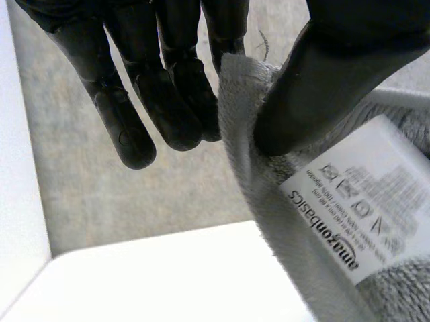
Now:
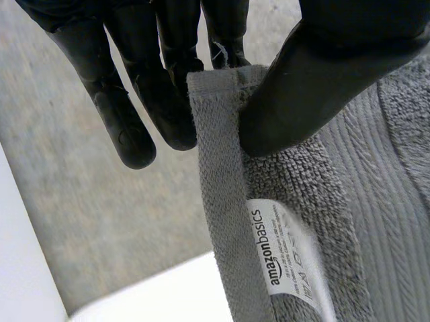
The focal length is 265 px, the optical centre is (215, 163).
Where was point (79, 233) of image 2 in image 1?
[77, 184]
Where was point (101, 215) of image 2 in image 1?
[101, 172]
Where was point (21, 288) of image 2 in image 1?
[15, 221]
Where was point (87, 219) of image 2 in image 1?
[87, 172]
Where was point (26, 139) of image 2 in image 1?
[45, 83]
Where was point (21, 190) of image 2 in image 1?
[30, 131]
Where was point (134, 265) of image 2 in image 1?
[121, 226]
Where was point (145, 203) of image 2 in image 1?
[144, 171]
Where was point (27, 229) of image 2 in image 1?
[30, 169]
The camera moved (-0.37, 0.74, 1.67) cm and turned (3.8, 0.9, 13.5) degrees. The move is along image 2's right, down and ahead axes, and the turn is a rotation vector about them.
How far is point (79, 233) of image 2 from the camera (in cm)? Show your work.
In image 1: (77, 184)
Lens distortion: small
With the camera's turn undone = (77, 184) rotated by (-3.8, -0.9, -13.5) degrees = (81, 235)
Parallax in x = 81 − 79 = 2 px, too small to triangulate
Depth ≈ 61.0 cm
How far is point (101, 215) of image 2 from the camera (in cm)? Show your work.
In image 1: (101, 172)
Lens distortion: small
With the camera's turn undone = (101, 172) rotated by (-3.8, -0.9, -13.5) degrees = (103, 217)
Parallax in x = 103 − 101 = 2 px, too small to triangulate
Depth ≈ 62.2 cm
